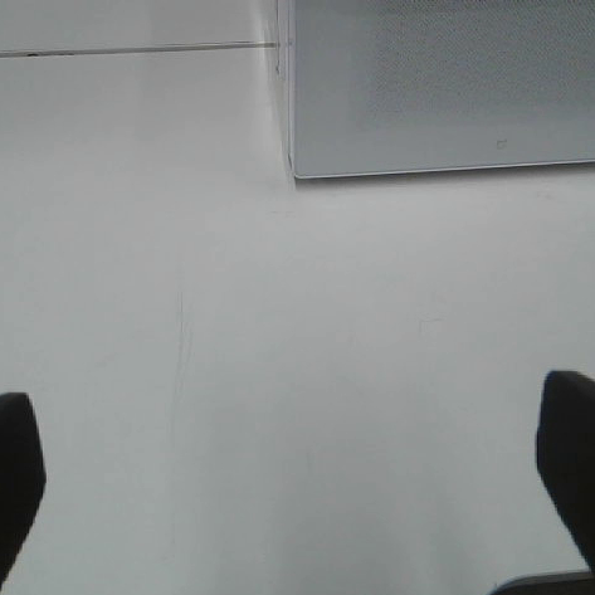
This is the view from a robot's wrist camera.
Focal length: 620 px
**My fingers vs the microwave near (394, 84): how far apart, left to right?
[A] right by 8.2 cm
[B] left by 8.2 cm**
A

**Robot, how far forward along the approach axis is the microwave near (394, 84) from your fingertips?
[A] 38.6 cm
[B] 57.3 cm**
A

